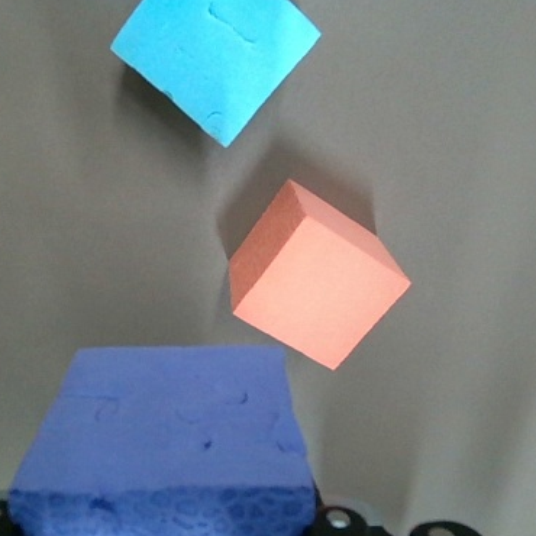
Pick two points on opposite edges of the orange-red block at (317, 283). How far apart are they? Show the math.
True span ≈ 8.2 cm
Edge pixels: (248, 233), (374, 324)
Apparent span = √((374 − 248)² + (324 − 233)²) = 155 px
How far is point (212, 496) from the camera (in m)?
0.109
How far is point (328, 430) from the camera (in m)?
0.374
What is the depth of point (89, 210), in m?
0.309
